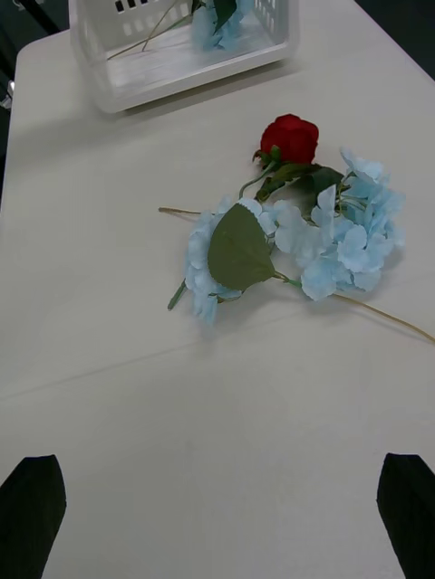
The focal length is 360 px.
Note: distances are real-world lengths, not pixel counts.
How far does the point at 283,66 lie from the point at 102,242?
1.505 feet

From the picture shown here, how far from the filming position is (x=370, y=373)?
35.8cm

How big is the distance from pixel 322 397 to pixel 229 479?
0.392ft

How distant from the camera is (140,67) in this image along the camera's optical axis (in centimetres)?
70.9

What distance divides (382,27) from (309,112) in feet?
0.934

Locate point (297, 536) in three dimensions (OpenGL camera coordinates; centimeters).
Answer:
(7.3, -21.2, -30.4)

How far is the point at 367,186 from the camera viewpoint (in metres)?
0.387

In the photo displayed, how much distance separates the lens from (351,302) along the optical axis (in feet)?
1.303

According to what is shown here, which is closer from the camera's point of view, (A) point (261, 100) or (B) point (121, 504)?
(B) point (121, 504)

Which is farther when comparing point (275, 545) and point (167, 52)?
point (167, 52)

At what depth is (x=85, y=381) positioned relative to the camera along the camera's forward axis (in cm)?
41.0

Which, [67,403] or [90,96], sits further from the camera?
[90,96]

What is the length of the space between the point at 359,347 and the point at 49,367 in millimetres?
356

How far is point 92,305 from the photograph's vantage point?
46.0 cm

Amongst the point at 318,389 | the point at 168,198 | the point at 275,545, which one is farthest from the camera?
the point at 168,198

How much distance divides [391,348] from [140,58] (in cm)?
72.7

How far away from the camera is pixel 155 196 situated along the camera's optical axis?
53.4 centimetres

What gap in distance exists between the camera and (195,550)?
312 millimetres

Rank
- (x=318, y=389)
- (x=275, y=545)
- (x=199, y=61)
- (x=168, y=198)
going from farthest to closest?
(x=199, y=61) > (x=168, y=198) > (x=318, y=389) > (x=275, y=545)

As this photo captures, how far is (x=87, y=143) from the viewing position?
2.068ft

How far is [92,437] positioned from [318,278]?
0.296 m

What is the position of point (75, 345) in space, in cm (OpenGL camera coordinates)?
(-16.8, -6.7, -43.6)

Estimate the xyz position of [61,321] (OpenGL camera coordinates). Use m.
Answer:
(-0.195, -0.040, -0.456)
